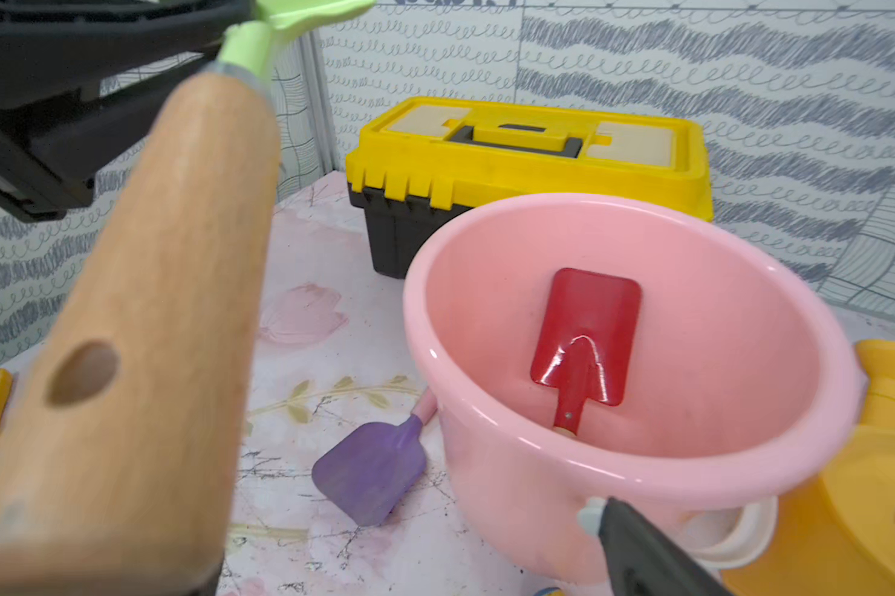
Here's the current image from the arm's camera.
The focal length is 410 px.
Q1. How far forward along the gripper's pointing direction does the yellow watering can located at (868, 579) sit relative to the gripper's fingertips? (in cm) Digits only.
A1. 5.1

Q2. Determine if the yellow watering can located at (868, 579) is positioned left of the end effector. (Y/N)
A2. N

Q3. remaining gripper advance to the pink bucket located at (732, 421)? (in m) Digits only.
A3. 0.124

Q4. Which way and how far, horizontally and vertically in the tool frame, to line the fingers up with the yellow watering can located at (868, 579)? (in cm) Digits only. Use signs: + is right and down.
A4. [21.0, 10.2]

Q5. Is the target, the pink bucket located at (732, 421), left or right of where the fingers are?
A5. right

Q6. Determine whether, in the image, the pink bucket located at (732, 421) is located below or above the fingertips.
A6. above

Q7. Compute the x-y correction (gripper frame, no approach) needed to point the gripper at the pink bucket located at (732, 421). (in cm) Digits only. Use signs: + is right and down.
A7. [19.3, 8.1]

